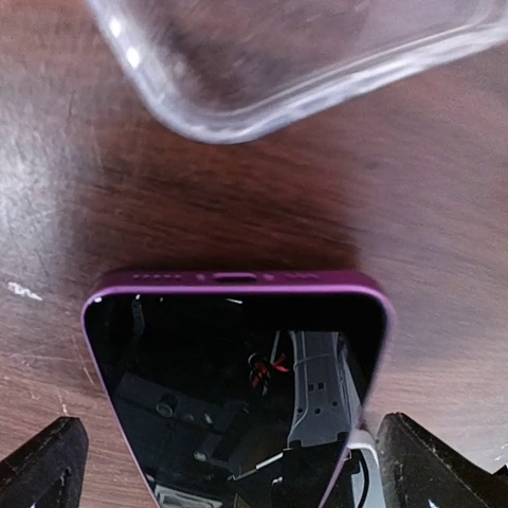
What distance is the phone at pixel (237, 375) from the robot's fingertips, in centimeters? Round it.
approx 3cm
